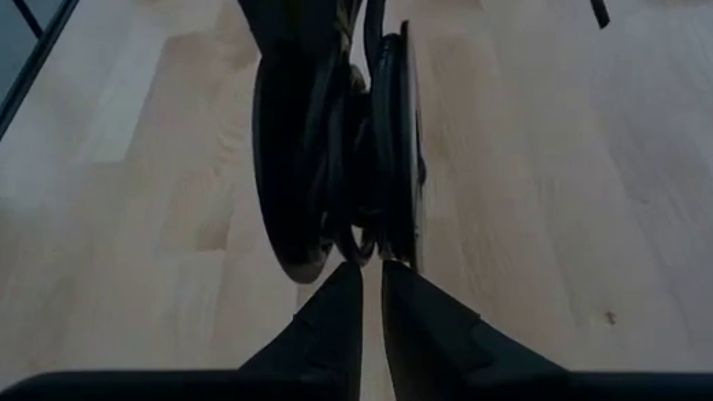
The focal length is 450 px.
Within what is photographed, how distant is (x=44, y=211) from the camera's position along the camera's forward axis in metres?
0.280

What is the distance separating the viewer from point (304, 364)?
0.195ft

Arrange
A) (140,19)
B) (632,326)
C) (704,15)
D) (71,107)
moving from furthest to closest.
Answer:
1. (140,19)
2. (71,107)
3. (704,15)
4. (632,326)

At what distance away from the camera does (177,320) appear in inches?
8.91

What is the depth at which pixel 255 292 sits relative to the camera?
0.755 feet

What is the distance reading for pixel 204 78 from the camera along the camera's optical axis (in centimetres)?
33.3

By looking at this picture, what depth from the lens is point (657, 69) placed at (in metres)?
0.280

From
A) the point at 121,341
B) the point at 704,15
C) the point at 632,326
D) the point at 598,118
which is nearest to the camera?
the point at 632,326

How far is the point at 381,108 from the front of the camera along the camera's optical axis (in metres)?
0.109

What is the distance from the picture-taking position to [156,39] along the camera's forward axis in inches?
14.61

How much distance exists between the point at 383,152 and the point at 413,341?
0.048m

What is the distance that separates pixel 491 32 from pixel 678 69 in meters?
0.113

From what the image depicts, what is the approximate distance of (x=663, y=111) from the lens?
26.2 centimetres

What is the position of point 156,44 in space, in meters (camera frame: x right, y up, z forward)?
(-0.169, 0.132, 0.367)

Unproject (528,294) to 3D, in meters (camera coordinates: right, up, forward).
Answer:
(0.080, -0.044, 0.213)

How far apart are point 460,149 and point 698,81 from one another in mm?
145

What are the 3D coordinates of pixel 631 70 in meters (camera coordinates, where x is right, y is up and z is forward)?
(0.168, 0.080, 0.283)

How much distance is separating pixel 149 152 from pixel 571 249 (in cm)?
26.3

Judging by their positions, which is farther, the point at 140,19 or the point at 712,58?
the point at 140,19

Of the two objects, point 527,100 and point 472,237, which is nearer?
point 472,237

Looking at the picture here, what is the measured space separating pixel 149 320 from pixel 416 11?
0.928 feet

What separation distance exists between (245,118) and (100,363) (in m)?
0.172
